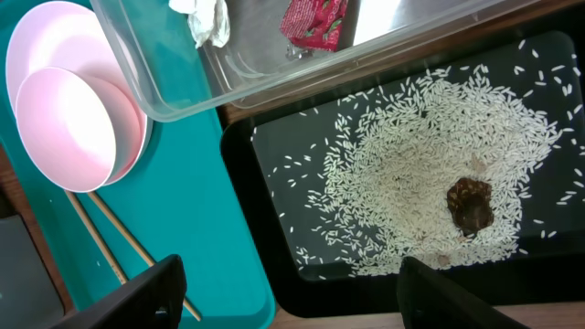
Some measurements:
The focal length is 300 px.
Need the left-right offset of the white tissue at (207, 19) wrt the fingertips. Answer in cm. I'd say 6.6 centimeters left.
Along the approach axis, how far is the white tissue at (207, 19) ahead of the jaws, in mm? Approximately 185 millimeters.
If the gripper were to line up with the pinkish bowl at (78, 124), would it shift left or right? Left, no doubt.
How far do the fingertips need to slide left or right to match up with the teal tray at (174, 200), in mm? Just about 129 millimeters left.
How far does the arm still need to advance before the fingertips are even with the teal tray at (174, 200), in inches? Looks like 8.2 inches.
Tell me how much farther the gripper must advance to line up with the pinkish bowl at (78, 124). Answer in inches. Close to 9.6 inches.
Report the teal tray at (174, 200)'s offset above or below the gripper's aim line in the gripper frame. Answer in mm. Shift 102 millimeters down.
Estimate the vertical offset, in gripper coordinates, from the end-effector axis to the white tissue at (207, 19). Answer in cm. Move 7.8 centimeters up.
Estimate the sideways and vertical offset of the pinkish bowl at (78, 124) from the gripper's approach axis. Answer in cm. Go 23.9 centimeters left and 2.6 centimeters down.
